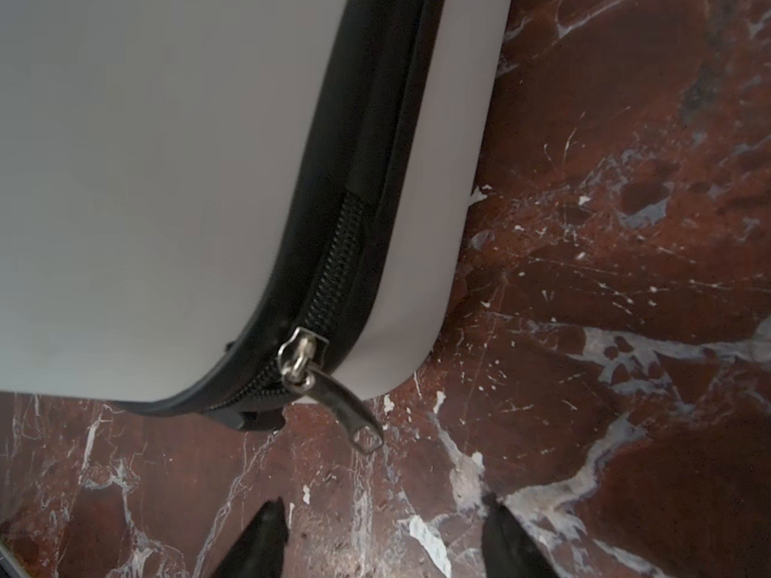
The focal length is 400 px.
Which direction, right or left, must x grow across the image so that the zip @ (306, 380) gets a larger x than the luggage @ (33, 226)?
right
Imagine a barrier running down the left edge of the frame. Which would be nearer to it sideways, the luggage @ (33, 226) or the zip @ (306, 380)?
the luggage
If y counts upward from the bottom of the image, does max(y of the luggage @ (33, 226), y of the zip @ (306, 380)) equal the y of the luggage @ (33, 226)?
yes
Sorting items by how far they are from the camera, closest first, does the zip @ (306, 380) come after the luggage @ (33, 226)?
yes
